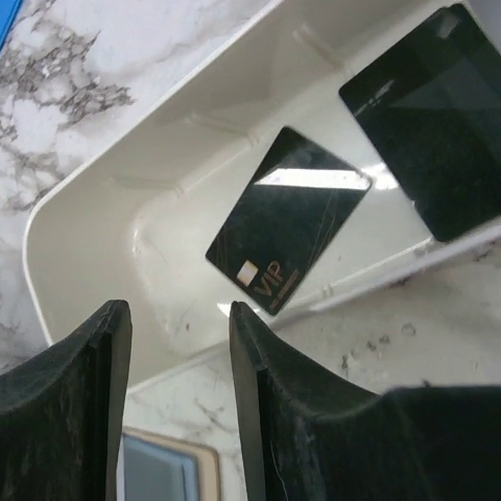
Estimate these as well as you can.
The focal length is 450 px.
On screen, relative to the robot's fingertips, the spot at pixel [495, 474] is lower.
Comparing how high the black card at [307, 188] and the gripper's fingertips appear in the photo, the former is higher.
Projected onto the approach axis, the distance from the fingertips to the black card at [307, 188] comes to 9 cm.
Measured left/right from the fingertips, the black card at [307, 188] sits 6 cm to the right.
